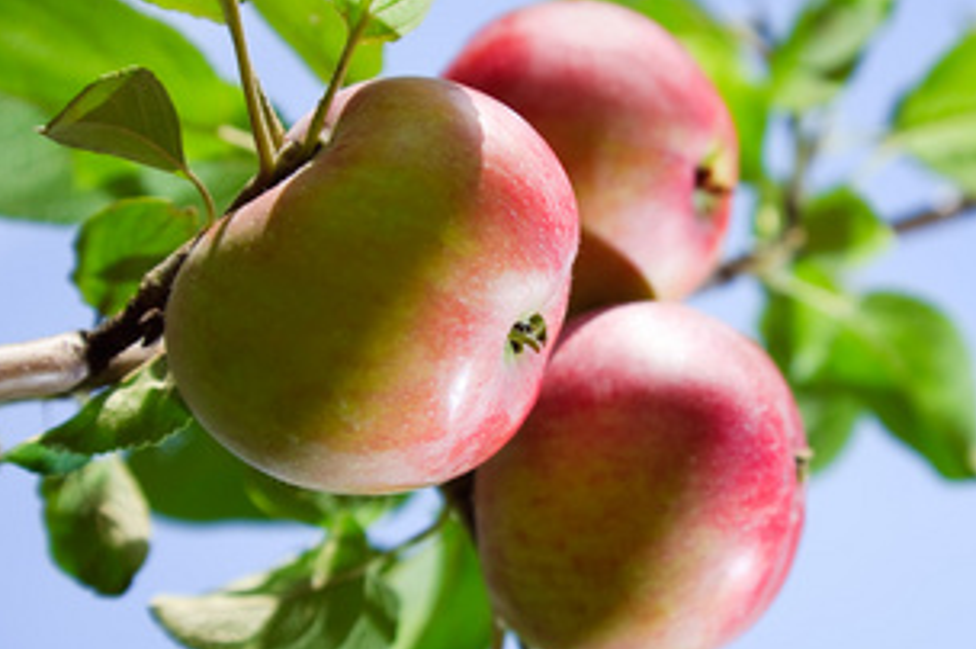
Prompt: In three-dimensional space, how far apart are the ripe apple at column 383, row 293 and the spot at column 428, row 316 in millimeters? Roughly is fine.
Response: 8 mm

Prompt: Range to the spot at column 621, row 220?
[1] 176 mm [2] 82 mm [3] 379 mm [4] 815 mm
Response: [3] 379 mm

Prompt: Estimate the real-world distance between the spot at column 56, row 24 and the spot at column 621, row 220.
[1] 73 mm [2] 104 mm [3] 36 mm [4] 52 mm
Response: [2] 104 mm

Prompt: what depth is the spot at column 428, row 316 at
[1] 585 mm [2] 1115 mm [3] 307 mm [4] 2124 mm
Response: [3] 307 mm

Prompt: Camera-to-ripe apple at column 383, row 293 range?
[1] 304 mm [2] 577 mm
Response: [1] 304 mm

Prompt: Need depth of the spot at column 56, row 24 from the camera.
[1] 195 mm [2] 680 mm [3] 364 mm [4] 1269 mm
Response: [3] 364 mm

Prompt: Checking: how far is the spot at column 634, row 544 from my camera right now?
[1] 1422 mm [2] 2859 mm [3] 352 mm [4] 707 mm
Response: [3] 352 mm

